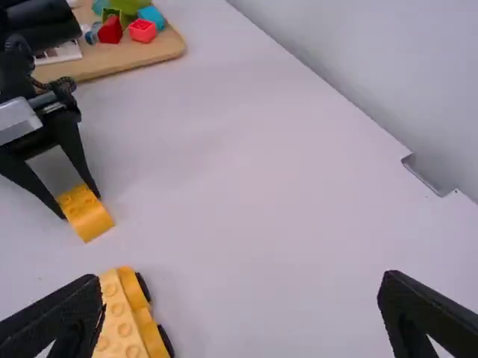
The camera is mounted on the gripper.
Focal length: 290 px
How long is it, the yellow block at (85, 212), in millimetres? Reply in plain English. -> The object referred to as the yellow block at (85, 212) is roughly 53 millimetres long.
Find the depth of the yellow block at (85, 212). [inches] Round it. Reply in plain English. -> From the viewpoint of this photo, the yellow block at (85, 212) is 11 inches away.
